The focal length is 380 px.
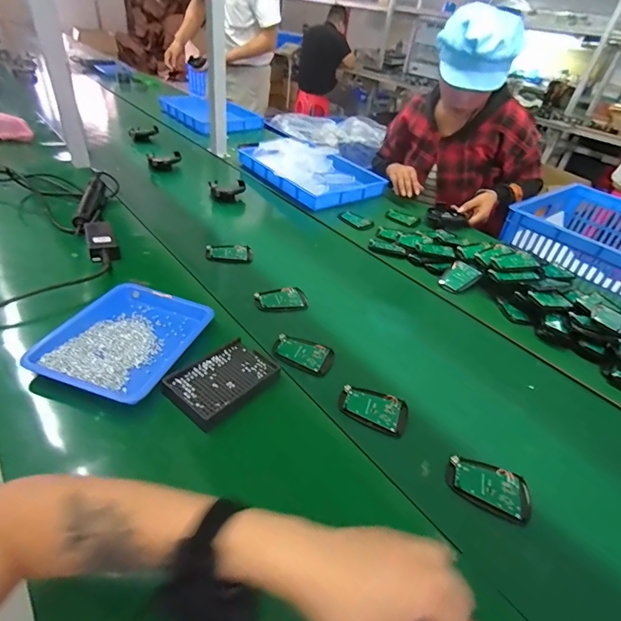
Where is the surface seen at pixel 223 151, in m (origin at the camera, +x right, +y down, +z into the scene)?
(-0.303, -0.554, 1.344)

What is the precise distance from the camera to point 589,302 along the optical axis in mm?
768

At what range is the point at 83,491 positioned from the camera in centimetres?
26.0

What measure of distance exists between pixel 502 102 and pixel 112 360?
3.796 feet

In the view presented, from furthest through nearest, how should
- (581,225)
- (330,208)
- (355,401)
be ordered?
(581,225)
(330,208)
(355,401)

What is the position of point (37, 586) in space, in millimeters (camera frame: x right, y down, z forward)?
(-232, 235, 327)

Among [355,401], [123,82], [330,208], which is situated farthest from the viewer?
[123,82]

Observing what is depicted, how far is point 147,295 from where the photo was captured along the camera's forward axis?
0.661 m

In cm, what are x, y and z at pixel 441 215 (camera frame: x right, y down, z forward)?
(35.5, -25.7, 104.0)

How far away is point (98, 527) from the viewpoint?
24.7 centimetres

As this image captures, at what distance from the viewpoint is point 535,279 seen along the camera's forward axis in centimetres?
78.6

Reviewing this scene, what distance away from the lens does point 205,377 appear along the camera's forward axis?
53.1 cm

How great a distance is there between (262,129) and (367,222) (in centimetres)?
90.5

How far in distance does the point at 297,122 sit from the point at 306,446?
167.2 centimetres

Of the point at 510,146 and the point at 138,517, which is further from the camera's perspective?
the point at 510,146

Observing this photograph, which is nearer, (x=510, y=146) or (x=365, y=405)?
(x=365, y=405)

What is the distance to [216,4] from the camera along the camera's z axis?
1136mm

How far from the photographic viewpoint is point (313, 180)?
1216 mm

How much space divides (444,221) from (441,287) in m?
0.293

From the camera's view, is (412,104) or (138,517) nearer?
(138,517)

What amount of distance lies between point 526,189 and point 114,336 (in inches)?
47.08

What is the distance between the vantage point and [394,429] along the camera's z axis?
0.522m

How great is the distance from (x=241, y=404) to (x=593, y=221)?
1.453m
